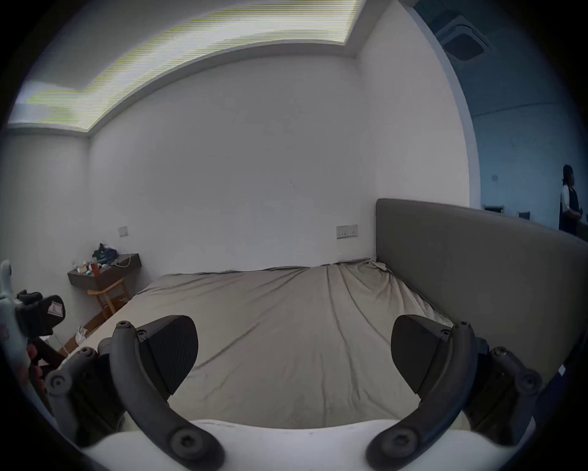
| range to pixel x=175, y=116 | 103.9 centimetres |
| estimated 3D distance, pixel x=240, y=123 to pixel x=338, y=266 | 134.2 centimetres |
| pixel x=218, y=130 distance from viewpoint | 110.7 centimetres |
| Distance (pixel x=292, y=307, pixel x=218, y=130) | 134.9 centimetres |
